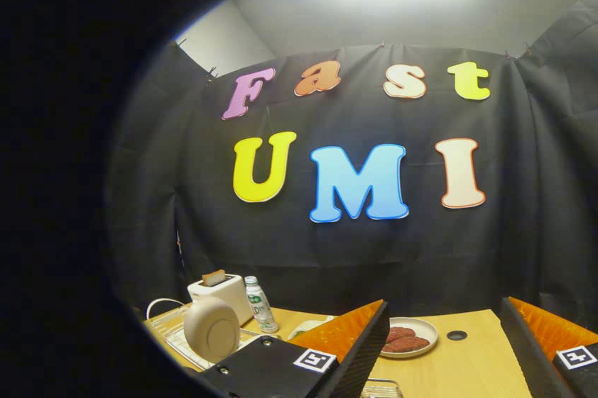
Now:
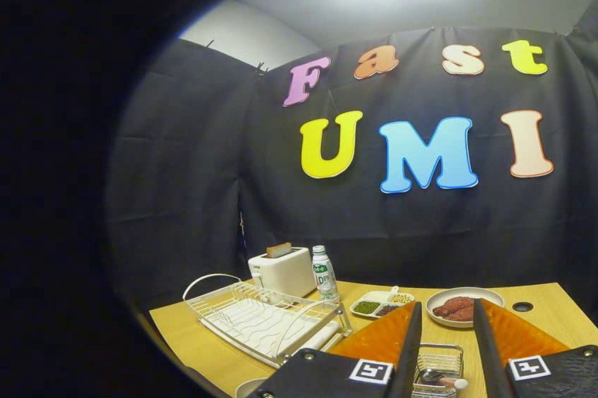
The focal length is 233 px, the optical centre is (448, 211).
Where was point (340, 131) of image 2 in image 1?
[273, 153]
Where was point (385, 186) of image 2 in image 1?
[314, 215]
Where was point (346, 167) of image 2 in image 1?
[276, 192]
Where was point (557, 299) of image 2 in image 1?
[490, 326]
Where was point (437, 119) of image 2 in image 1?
[370, 145]
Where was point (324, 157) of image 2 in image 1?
[255, 179]
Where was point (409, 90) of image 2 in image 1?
[346, 112]
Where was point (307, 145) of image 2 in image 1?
[239, 165]
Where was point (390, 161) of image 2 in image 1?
[320, 188]
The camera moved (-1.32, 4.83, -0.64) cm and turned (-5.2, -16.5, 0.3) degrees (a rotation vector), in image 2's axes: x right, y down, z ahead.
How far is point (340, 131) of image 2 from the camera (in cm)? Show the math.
Match in image 1: (273, 153)
Lens distortion: too large to triangulate
Estimated depth ≈ 85.1 cm
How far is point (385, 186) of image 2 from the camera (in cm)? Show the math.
Match in image 1: (314, 215)
Lens distortion: too large to triangulate
Estimated depth ≈ 84.3 cm
